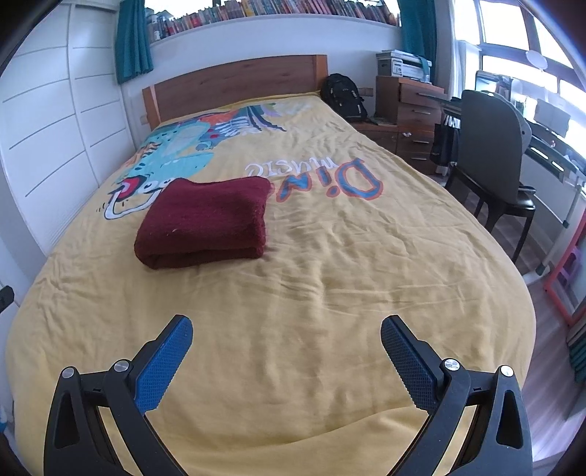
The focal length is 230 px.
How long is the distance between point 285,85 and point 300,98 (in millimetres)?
230

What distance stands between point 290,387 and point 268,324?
0.288ft

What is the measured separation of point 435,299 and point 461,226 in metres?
0.23

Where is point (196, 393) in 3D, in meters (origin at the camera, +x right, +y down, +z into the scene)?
(-0.109, 0.170, 0.211)

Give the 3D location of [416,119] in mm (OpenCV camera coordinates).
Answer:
(1002, -1019, 1349)

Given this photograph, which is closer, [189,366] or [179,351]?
[179,351]

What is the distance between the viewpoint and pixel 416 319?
0.846ft

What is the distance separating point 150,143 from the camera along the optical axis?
3.800 ft

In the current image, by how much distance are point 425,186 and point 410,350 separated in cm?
58.4

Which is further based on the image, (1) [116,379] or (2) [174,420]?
(2) [174,420]

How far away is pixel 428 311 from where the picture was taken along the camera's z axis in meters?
0.26

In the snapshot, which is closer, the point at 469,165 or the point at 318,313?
the point at 318,313

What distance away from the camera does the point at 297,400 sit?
207 mm

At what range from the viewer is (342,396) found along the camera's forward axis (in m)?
0.21

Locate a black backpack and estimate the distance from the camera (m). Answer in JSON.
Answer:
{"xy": [344, 97], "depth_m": 1.370}

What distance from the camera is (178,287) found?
1.084 feet

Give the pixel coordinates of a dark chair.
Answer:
[490, 161]

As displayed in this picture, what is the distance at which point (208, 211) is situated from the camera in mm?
367

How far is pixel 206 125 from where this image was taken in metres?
1.21

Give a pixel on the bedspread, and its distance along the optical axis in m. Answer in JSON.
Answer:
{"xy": [348, 275], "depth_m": 0.323}
